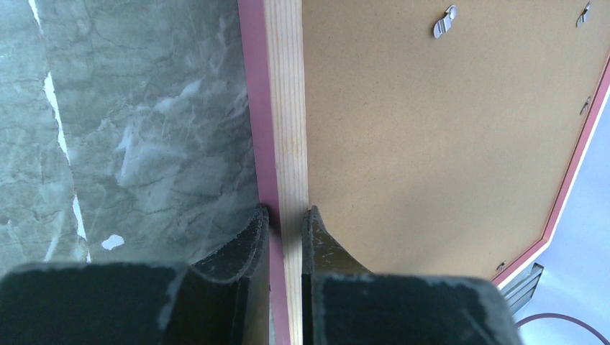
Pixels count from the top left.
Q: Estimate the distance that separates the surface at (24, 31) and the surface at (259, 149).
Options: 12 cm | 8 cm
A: 8 cm
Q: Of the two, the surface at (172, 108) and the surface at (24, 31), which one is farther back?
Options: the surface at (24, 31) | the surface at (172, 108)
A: the surface at (172, 108)
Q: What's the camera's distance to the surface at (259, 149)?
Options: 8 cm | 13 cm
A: 13 cm
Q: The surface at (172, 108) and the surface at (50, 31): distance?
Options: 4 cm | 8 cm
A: 4 cm
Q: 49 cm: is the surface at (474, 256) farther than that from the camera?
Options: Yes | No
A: No
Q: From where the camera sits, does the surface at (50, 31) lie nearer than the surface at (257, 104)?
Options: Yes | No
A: Yes
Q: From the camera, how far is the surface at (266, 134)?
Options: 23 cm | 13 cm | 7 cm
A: 13 cm
